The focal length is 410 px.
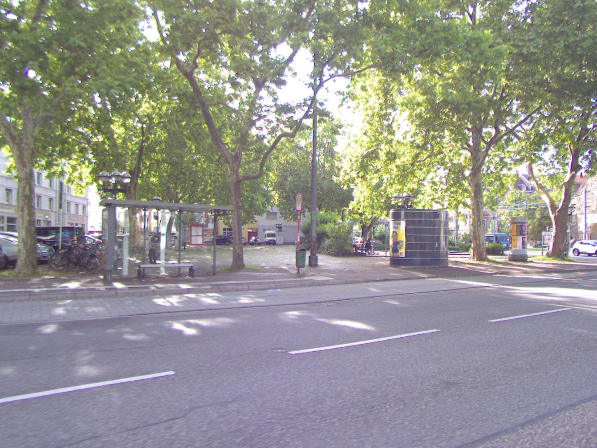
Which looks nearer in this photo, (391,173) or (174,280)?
(174,280)

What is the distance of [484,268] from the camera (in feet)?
65.3

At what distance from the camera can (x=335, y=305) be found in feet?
31.2

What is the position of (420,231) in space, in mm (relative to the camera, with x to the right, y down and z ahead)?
(5891, 341, 20316)

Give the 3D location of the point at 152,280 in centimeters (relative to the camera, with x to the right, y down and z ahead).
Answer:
(-451, 167, 1259)

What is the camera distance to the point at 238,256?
1807 cm

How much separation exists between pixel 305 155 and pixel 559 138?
42.4 metres

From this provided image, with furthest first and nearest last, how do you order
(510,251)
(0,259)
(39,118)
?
1. (510,251)
2. (39,118)
3. (0,259)

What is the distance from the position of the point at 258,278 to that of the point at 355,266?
6145 millimetres

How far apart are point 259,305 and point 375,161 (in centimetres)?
2206

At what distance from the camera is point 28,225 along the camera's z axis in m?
14.2

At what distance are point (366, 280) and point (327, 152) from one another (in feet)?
178

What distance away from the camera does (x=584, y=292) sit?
38.5 feet

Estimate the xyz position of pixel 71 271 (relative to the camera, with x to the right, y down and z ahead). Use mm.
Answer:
(-8271, 1656, 14814)

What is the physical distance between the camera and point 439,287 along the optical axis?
13351 millimetres

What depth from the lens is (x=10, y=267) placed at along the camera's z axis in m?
16.1

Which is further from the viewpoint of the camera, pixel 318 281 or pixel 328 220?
pixel 328 220

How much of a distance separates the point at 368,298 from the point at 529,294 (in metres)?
4.35

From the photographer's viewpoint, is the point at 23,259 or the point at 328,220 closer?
the point at 23,259

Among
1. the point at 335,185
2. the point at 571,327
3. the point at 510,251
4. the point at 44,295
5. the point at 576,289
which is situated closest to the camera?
the point at 571,327

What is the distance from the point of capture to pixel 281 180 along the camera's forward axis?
226ft

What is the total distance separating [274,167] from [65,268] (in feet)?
193

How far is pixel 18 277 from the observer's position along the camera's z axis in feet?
41.0
